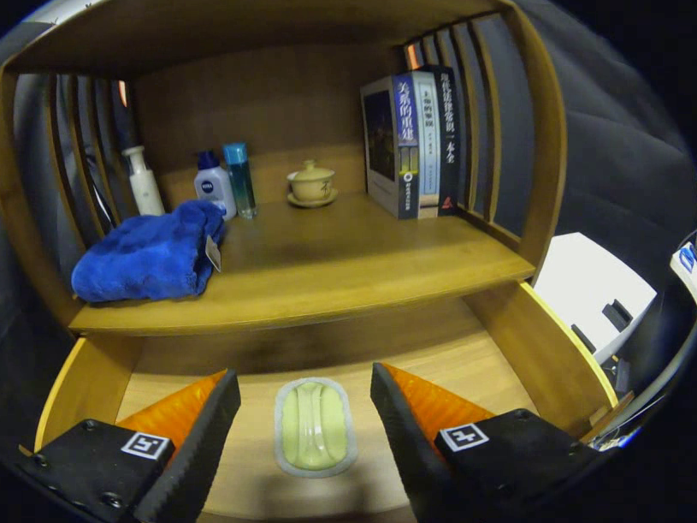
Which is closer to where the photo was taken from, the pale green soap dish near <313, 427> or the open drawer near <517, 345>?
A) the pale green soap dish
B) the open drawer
A
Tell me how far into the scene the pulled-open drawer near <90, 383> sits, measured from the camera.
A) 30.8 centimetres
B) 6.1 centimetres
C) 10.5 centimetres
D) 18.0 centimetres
D
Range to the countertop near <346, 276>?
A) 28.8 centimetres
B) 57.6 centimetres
A
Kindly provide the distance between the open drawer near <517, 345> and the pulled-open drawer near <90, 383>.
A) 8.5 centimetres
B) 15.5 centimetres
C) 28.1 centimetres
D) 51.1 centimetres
D
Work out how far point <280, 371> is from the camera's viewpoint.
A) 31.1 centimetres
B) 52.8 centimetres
A
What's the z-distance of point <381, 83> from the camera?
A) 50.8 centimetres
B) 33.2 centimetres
B
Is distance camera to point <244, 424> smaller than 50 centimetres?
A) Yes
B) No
A
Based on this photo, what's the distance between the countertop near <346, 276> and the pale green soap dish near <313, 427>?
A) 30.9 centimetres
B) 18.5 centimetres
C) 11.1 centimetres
B
